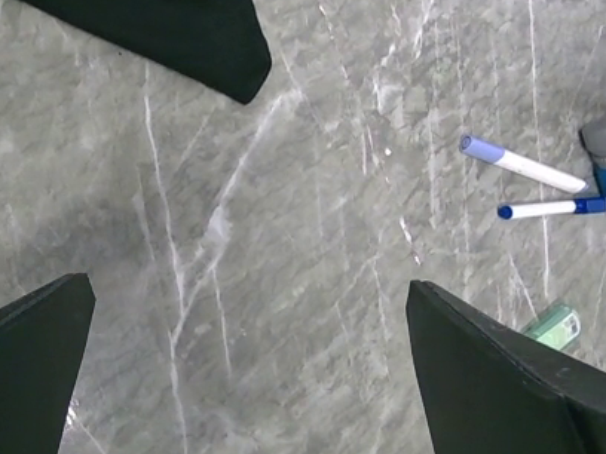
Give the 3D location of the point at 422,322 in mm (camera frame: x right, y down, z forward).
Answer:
(28, 22, 139)

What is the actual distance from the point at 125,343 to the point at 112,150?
0.312 feet

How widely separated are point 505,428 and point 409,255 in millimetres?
284

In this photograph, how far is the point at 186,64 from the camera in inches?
11.48

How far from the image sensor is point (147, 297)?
0.946 feet

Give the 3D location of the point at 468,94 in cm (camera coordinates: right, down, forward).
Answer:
(11.2, -9.1, 40.1)

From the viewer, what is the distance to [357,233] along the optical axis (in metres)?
0.352

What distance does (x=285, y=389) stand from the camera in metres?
0.327

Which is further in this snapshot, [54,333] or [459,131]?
[459,131]

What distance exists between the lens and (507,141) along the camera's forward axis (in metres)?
0.419

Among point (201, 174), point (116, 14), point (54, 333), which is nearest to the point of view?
point (54, 333)

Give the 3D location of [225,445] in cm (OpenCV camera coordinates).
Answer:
(-4.2, 11.7, 30.8)

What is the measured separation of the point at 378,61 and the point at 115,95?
0.542 ft

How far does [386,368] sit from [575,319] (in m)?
0.162

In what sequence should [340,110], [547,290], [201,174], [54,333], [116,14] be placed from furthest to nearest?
1. [547,290]
2. [340,110]
3. [201,174]
4. [116,14]
5. [54,333]

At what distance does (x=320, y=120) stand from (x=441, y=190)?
10.1 cm

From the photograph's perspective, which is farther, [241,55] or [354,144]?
[354,144]

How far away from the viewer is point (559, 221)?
0.445 metres

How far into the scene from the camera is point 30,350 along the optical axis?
0.360ft

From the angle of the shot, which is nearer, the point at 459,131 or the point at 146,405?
the point at 146,405

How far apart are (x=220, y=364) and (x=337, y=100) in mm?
167

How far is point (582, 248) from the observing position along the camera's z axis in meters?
0.459

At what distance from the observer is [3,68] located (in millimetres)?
256
